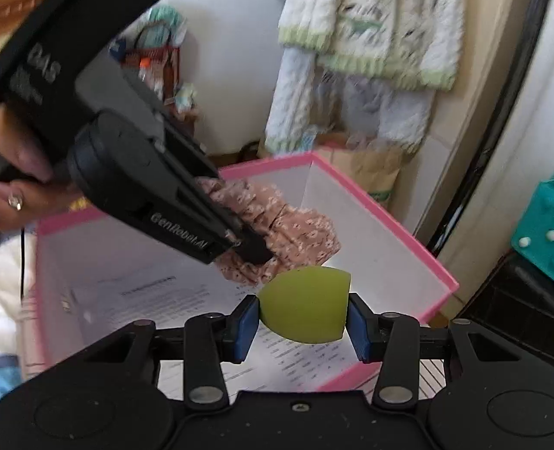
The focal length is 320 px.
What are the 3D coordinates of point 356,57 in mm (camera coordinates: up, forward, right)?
(443, 747, 201)

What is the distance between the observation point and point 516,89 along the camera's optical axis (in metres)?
0.658

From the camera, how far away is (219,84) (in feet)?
4.327

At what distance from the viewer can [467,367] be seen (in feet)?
0.199

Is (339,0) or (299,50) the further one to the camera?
(299,50)

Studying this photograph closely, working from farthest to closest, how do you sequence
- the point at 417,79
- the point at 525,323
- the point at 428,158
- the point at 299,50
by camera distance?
1. the point at 428,158
2. the point at 417,79
3. the point at 299,50
4. the point at 525,323

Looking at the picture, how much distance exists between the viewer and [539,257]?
1.905 feet

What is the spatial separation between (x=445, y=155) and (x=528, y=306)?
636 millimetres

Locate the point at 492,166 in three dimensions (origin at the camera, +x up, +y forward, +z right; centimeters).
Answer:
(17.8, 78.7, 63.1)

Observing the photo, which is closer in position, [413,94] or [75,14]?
[75,14]

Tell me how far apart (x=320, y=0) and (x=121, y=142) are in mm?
736

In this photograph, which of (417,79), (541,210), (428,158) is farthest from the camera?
(428,158)

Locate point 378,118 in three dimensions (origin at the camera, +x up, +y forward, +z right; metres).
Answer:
(0.455, 1.265, 0.422)

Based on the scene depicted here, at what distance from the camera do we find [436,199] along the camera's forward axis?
1.146 m

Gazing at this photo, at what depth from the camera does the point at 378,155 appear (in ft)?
3.394

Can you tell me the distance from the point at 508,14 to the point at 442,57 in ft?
1.010

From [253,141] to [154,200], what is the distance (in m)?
1.506

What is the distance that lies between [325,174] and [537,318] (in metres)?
0.680

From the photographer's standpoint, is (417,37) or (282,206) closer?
(282,206)

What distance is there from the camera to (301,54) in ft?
2.541

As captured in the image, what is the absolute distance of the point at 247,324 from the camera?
0.113m

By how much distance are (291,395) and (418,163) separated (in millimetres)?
1242

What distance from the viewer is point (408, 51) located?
2.577ft
